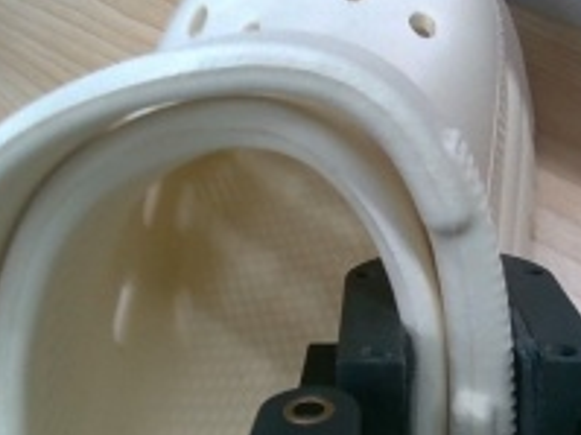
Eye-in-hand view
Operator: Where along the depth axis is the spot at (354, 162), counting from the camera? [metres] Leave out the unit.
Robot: 0.081
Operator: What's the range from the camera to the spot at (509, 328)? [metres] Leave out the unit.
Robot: 0.078
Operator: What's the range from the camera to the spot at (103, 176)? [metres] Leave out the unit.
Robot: 0.094
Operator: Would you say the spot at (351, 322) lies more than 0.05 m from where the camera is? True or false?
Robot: True
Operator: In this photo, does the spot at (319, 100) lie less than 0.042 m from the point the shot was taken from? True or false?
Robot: False
